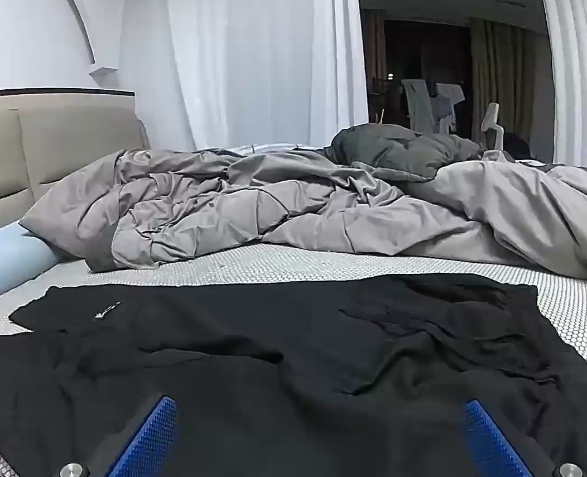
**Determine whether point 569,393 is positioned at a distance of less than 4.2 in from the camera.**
no

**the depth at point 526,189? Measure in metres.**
0.571 m

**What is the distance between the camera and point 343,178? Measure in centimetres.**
88.5 cm

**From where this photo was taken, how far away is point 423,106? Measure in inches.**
136.4 in

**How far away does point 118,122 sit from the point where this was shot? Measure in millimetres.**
1891 mm

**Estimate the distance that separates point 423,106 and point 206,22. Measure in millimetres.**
2544 mm

